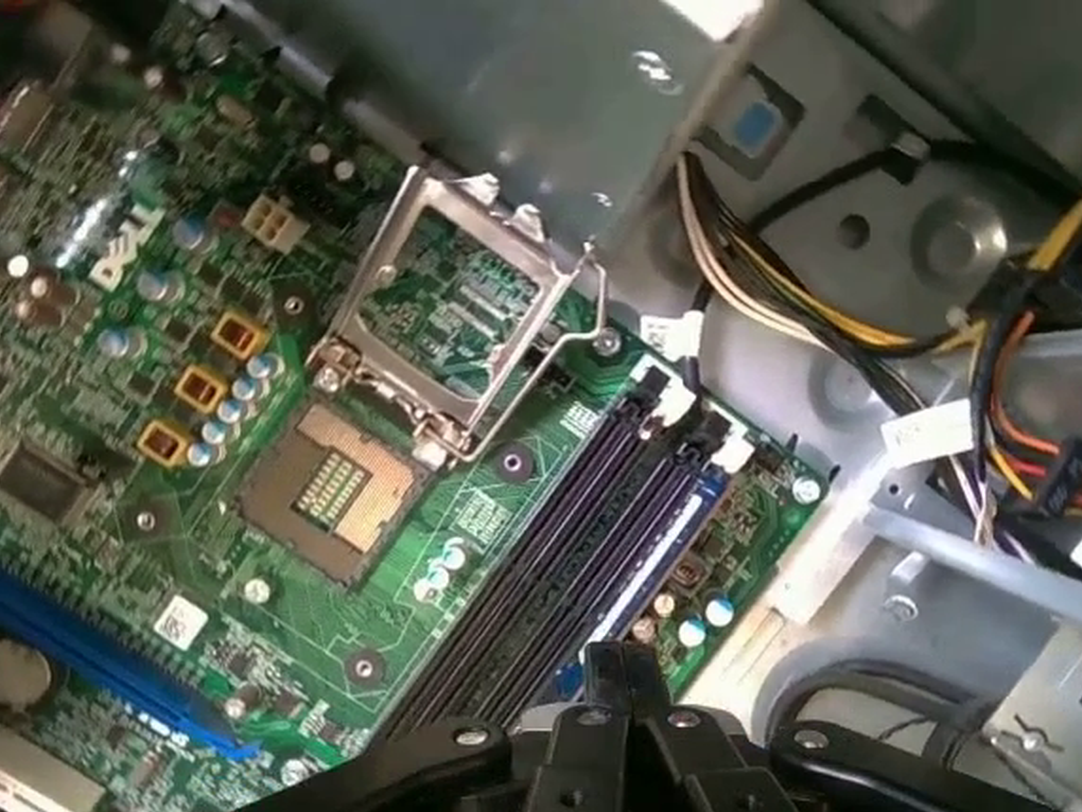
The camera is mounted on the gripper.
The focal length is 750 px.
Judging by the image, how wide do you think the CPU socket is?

4.0 cm

